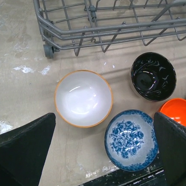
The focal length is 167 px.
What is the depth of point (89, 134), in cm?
36.2
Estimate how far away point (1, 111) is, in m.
0.32
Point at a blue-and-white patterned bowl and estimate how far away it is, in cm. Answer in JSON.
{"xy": [131, 139], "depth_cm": 37.7}
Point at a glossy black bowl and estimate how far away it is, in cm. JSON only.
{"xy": [153, 76], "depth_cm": 41.6}
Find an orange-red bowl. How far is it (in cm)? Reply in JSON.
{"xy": [180, 114], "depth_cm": 40.1}
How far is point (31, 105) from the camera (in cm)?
33.8
